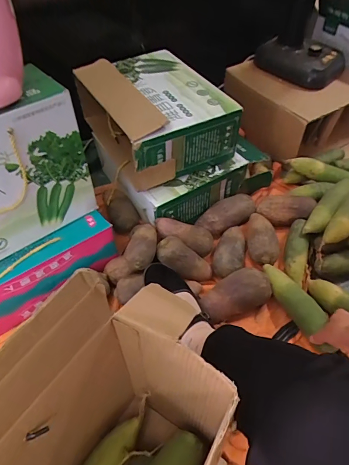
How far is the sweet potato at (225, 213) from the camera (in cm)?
85.9
